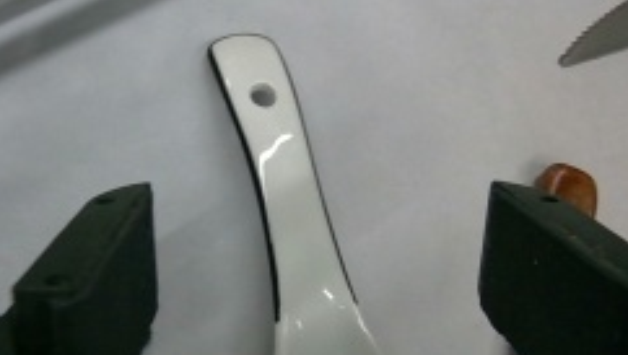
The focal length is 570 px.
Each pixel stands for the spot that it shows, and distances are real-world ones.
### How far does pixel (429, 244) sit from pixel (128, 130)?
I'd say 7.8 cm.

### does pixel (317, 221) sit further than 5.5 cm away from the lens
Yes

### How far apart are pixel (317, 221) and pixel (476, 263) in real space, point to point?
Roughly 4.4 cm.

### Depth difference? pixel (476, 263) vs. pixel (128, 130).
Looks like 2.0 cm.

